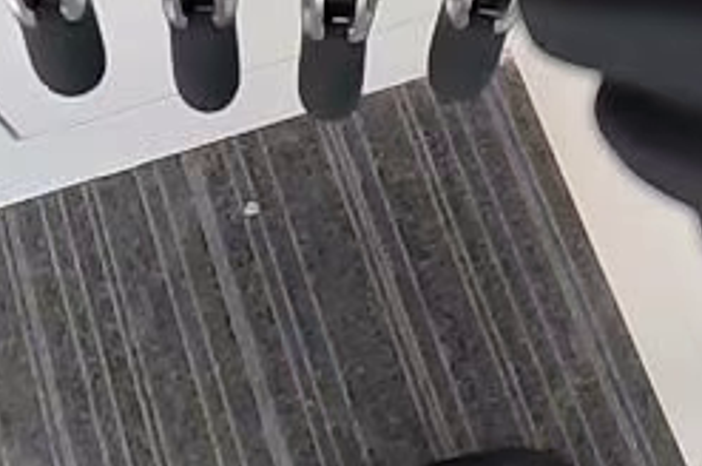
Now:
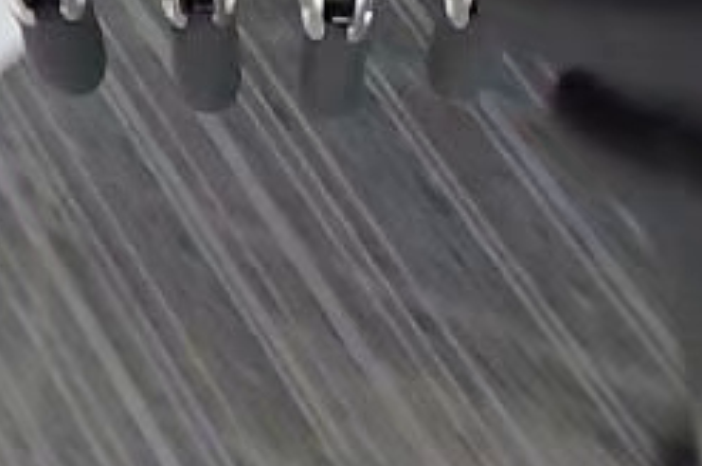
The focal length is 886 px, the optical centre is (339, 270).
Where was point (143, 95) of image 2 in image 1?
out of view
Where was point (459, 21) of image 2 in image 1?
on the gripper
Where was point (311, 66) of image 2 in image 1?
on the gripper
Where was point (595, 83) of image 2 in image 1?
on the gripper
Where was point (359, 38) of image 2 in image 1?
on the gripper
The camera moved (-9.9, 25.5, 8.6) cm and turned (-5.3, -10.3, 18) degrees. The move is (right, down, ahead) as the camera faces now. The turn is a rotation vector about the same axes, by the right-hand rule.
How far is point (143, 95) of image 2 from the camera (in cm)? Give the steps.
Same point in image 1: out of view, so can't triangulate
Depth: about 62.4 cm
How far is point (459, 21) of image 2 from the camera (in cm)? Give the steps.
Same point in image 1: it moves with the camera, so can't triangulate
Depth: about 14.6 cm
